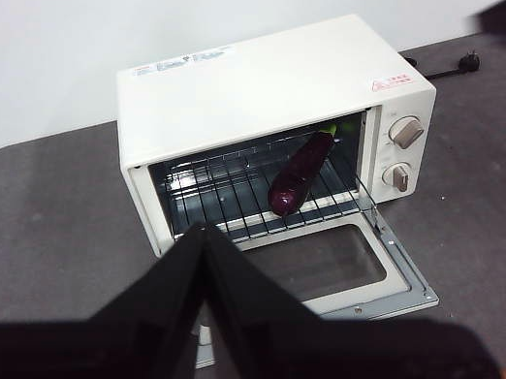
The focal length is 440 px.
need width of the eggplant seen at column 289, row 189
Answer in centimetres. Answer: 3.8cm
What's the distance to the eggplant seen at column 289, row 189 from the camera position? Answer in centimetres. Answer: 52.8cm
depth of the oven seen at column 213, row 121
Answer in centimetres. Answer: 50.7cm
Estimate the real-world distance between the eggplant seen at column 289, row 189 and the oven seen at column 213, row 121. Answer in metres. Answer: 0.123m
